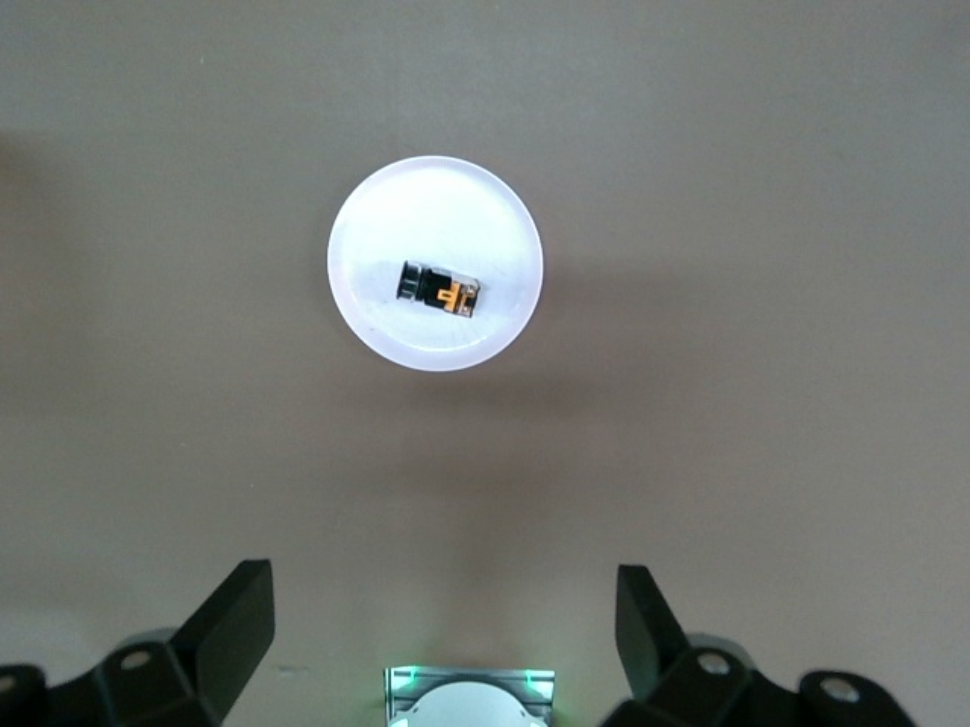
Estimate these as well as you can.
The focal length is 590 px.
Say whether I should move up or down, in my camera's view, to point at the plate near (456,205).
Answer:
Move the hand up.
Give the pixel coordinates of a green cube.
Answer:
I can't see the green cube here.
